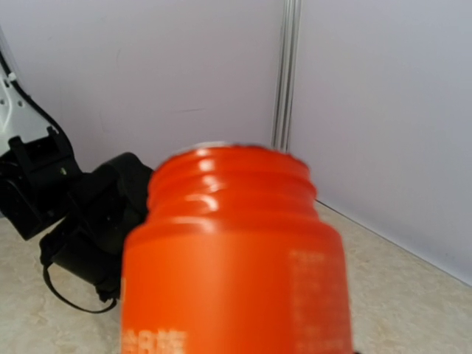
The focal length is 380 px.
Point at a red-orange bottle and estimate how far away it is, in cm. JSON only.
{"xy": [234, 267], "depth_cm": 6.2}
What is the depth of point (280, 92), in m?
0.94
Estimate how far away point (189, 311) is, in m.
0.06
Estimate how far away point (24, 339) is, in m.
0.38
